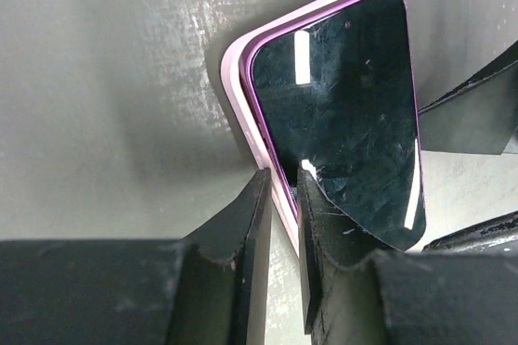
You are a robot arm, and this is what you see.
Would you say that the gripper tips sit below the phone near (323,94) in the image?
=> Yes.
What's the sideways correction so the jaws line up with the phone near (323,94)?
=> Around 1.5 centimeters to the right.
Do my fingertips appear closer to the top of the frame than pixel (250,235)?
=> Yes.
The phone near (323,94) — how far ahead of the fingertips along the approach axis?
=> About 2.0 centimeters, forward only.
